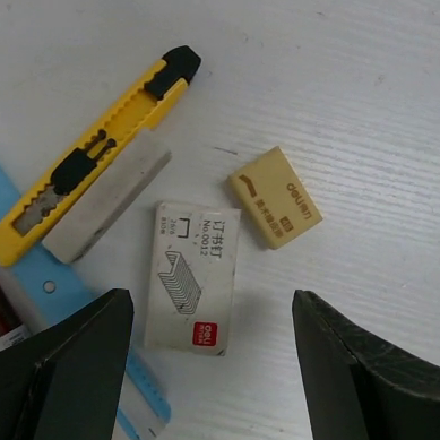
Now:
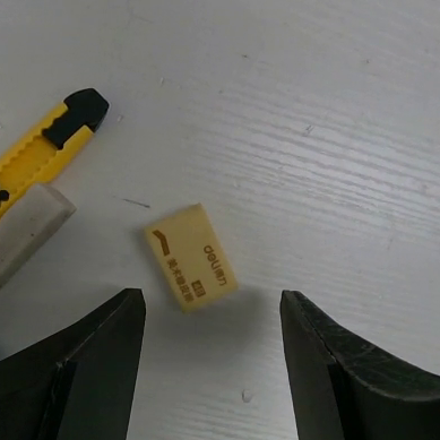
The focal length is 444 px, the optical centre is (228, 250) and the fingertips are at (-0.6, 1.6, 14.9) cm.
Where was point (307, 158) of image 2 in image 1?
[380, 106]
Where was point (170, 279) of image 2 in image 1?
[259, 219]
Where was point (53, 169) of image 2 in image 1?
[155, 117]
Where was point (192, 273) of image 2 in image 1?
[279, 210]
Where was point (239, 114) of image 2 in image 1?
[316, 67]
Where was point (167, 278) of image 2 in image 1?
[256, 218]
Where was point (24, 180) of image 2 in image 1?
[129, 129]
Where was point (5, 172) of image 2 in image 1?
[112, 122]
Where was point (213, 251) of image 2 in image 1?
[296, 188]
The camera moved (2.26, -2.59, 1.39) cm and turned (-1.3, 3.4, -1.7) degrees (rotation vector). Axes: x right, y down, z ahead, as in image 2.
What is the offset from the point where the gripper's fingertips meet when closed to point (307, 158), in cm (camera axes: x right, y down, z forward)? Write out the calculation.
In image 1: (380, 106)
Lens distortion: small
Without the rotation = (380, 106) rotated by (1.3, -3.4, 1.7) degrees = (356, 102)
Disparity in y = 102 − 158 = -56 px
Pixels from centre = 102 − 250 = -148 px
Depth = (focal length × move down − pixels from centre × move ahead) ÷ disparity = (444 × (-2.59) − (-148) × 1.39) ÷ (-56) = (-1149.96 − (-205.72)) ÷ (-56) = -944.24 ÷ (-56) = 16.9 cm
Right of the camera = (x − centre x) × depth ÷ focal length = (307 − 228) × 16.9 ÷ 444 = 3.0 cm
Down from the camera = (y − centre y) × depth ÷ focal length = (158 − 250) × 16.9 ÷ 444 = -3.5 cm
Offset = (right, down, depth) − fingertips = (3.0, -3.5, 16.9) − (-0.6, 1.6, 14.9) = (3.6, -5.1, 2.0) cm
Would closing now pinch that exact spot? no
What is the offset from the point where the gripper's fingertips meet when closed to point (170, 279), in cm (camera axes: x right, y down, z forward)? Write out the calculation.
In image 1: (259, 219)
Lens distortion: small
Without the rotation = (259, 219) rotated by (1.3, -3.4, 1.7) degrees = (234, 209)
Disparity in y = 209 − 279 = -70 px
Pixels from centre = 209 − 250 = -41 px
Depth = (focal length × move down − pixels from centre × move ahead) ÷ disparity = (444 × (-2.59) − (-41) × 1.39) ÷ (-70) = (-1149.96 − (-56.99)) ÷ (-70) = -1092.97 ÷ (-70) = 15.6 cm
Right of the camera = (x − centre x) × depth ÷ focal length = (170 − 228) × 15.6 ÷ 444 = -2.0 cm
Down from the camera = (y − centre y) × depth ÷ focal length = (279 − 250) × 15.6 ÷ 444 = 1.0 cm
Offset = (right, down, depth) − fingertips = (-2.0, 1.0, 15.6) − (-0.6, 1.6, 14.9) = (-1.4, -0.6, 0.7) cm
Would closing now pinch that exact spot? maybe
